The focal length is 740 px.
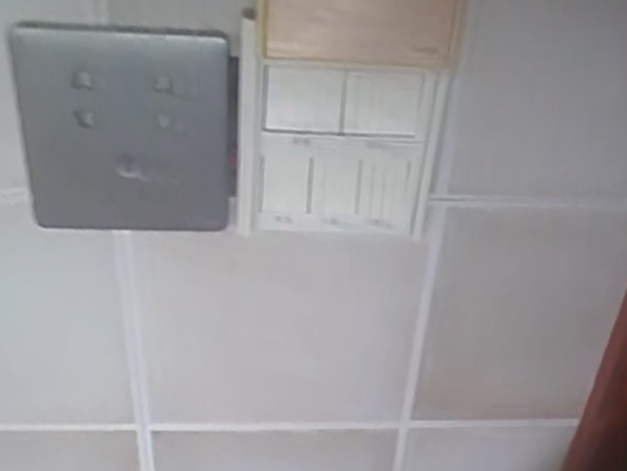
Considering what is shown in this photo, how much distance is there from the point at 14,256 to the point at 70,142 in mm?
73

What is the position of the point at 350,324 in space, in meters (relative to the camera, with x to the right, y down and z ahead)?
(0.019, 0.046, 0.385)

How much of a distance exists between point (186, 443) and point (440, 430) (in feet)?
0.49

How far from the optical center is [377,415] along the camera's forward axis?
0.43 metres

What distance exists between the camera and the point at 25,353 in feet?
1.26

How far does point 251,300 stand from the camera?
37.0cm

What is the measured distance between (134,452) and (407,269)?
0.20 m

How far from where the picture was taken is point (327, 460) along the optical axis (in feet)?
1.47

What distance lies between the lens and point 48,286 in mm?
359

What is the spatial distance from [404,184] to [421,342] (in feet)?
0.33

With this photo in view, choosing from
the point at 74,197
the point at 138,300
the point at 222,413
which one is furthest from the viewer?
the point at 222,413

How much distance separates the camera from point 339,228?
346 mm

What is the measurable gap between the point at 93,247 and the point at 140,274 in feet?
0.09

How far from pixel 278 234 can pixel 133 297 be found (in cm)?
8.1

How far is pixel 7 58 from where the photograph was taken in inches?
11.55

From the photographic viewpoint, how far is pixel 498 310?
1.284ft

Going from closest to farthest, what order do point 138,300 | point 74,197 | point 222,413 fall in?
point 74,197
point 138,300
point 222,413

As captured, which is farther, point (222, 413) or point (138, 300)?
point (222, 413)

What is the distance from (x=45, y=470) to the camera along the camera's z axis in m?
0.43

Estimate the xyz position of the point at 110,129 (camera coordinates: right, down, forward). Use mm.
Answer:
(-86, -45, 314)

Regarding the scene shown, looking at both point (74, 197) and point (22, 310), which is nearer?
point (74, 197)

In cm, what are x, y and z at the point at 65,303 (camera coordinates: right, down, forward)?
(-12.2, 3.3, 36.5)

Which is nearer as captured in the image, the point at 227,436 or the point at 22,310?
the point at 22,310
